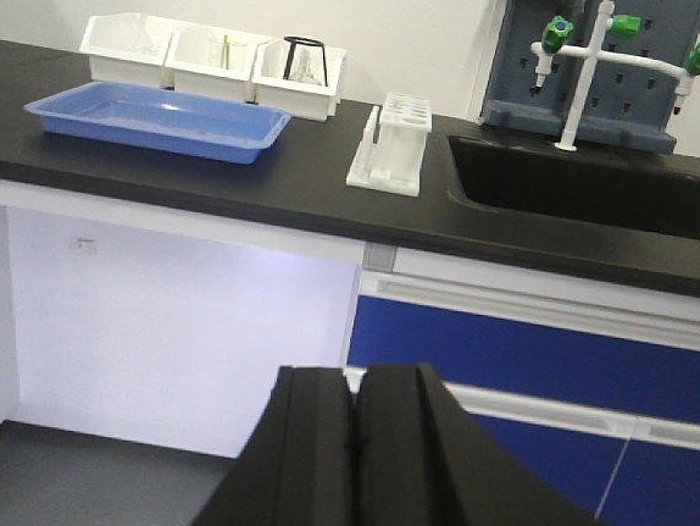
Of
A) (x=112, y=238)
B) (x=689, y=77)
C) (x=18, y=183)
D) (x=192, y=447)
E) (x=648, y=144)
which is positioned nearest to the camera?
(x=18, y=183)

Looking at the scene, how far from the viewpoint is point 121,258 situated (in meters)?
1.17

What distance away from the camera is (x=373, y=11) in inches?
50.99

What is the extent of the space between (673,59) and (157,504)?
1368mm

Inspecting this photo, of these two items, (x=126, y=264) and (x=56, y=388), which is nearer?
(x=126, y=264)

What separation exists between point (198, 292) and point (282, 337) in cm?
18.8

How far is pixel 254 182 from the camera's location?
0.77 metres

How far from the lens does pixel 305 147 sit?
953mm

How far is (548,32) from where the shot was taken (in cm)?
97.4

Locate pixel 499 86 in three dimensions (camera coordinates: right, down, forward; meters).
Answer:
(0.324, -0.382, 1.306)

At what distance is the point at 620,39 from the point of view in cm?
121.9

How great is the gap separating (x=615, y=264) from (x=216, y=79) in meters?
0.77

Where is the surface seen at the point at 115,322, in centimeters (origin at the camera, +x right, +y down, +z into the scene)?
(-47.1, 12.1, 122.9)

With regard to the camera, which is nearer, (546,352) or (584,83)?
(546,352)

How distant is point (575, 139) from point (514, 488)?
4.315ft

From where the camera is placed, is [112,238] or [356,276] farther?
[112,238]

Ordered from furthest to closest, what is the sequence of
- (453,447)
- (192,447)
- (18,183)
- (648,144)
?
(192,447), (648,144), (18,183), (453,447)

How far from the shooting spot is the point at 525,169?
1186 mm

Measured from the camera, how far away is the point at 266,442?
0.10 meters

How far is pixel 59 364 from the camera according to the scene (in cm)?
128.0

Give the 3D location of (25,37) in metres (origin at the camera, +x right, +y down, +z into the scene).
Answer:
(-0.739, -0.515, 1.385)

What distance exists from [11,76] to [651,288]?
1.08m

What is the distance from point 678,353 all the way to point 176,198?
644 mm
